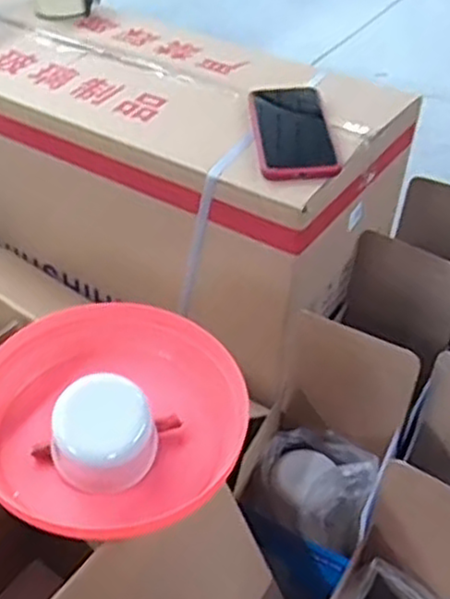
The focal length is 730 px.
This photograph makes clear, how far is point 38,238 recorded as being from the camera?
3.244ft

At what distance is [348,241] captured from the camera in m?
0.899

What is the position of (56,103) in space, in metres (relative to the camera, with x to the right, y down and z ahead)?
(-0.200, -0.234, 0.853)

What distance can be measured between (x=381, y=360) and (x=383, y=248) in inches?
6.97

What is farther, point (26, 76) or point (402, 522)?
point (26, 76)

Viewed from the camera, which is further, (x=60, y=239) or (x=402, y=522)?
(x=60, y=239)

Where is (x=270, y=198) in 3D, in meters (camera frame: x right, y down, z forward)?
(0.044, -0.099, 0.717)

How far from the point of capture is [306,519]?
2.513 feet

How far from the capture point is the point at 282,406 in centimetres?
84.8

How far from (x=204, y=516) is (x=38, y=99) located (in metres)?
0.520

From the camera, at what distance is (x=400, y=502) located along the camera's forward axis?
658mm

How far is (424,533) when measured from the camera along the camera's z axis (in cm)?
66.5

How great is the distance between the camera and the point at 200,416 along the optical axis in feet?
2.126

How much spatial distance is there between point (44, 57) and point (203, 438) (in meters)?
0.582

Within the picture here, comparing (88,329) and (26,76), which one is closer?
(88,329)

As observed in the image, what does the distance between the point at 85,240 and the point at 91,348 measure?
1.002 ft

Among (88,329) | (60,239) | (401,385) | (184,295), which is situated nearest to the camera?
(88,329)

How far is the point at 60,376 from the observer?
0.645m

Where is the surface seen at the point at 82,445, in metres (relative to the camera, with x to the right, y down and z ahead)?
(-0.110, 0.112, 0.558)

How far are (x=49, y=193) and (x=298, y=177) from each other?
0.353m

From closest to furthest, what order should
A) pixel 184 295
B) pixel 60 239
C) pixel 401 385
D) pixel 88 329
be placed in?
pixel 88 329, pixel 401 385, pixel 184 295, pixel 60 239

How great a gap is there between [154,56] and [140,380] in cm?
47.8

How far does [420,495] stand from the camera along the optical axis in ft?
2.085
